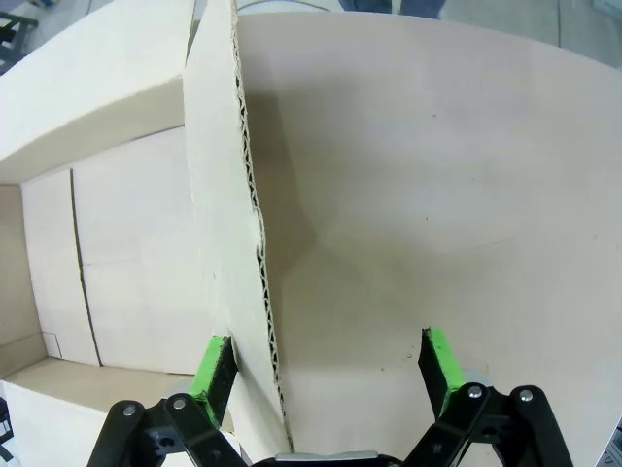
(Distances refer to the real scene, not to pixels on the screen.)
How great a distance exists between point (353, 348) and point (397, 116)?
0.203 m

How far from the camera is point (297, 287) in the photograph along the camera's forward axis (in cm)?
30.4

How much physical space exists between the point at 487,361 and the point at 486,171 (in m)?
0.168

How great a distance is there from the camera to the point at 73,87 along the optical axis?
8.95 inches

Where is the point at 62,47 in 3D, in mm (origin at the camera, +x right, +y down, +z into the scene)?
(-239, -185, 240)

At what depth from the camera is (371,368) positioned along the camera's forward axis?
300mm

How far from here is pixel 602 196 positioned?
245 millimetres

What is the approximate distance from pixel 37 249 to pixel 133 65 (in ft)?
0.997

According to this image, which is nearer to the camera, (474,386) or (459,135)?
(474,386)

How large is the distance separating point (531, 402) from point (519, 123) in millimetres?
248

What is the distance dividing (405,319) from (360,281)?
5.2cm

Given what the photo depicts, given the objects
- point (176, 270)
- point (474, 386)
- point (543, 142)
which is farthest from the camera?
point (176, 270)

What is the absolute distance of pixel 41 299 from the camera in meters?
0.367

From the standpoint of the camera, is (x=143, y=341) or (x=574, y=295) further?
(x=143, y=341)

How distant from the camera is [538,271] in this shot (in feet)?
0.868

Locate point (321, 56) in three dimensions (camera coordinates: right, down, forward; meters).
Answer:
(0.008, -0.160, 0.279)

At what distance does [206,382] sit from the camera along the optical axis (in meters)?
0.120

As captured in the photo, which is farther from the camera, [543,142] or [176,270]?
[176,270]

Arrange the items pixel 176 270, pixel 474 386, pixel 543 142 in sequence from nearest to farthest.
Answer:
pixel 474 386
pixel 543 142
pixel 176 270

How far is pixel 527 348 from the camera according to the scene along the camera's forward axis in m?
0.272

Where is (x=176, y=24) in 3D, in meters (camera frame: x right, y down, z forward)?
(-0.099, -0.158, 0.211)

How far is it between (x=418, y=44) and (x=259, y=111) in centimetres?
15.2

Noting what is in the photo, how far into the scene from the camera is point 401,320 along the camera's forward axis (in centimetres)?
29.1
